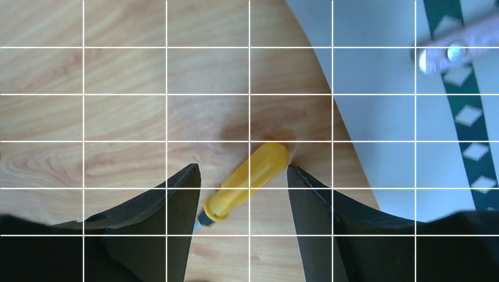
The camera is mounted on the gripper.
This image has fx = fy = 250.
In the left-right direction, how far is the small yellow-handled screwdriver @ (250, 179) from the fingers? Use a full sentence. The left/right displacement of the small yellow-handled screwdriver @ (250, 179) relative to the tool tip is 0.008 m to the right.
